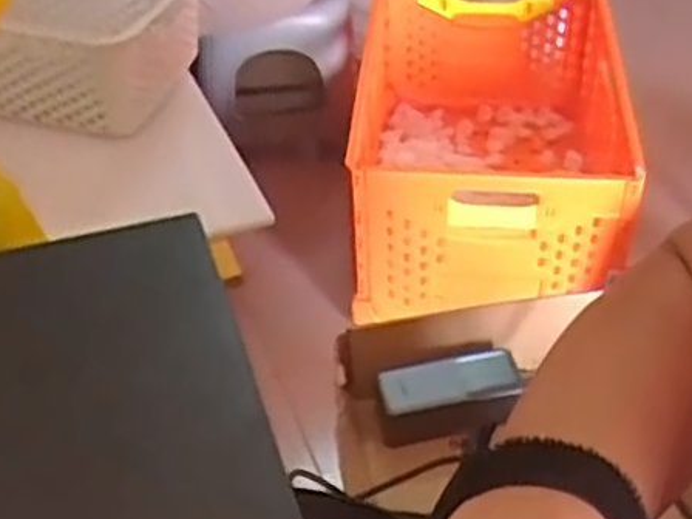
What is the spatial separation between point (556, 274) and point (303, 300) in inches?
16.02

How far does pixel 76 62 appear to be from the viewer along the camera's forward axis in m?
0.918

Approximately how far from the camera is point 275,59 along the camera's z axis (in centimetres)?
163.4

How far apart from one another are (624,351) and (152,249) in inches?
10.07

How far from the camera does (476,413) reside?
84.4 cm

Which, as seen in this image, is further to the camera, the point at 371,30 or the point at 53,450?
the point at 371,30

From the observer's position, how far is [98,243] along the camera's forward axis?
1.572ft

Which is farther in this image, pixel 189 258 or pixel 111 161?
pixel 111 161

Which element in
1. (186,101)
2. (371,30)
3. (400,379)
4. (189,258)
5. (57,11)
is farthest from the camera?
(371,30)

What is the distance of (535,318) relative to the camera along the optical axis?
871 mm

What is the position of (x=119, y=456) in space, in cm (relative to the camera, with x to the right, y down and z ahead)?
(-11.6, 10.2, 51.1)

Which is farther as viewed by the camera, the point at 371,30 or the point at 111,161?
the point at 371,30

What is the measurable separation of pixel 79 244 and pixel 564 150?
148.8 centimetres

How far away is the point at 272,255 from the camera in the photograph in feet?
4.968

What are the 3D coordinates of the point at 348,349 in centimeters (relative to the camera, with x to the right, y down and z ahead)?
(0.3, 8.1, 85.2)

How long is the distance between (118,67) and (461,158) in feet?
3.228

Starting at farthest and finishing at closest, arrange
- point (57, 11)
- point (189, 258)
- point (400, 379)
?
point (57, 11)
point (400, 379)
point (189, 258)

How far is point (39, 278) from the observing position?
0.488 metres

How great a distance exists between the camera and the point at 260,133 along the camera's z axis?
1.773 m

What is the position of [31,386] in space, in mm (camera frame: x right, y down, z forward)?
(-157, 65, 503)

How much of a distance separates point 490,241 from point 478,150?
524 millimetres

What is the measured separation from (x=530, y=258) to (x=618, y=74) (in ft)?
1.064

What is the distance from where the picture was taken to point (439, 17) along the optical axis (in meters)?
1.810
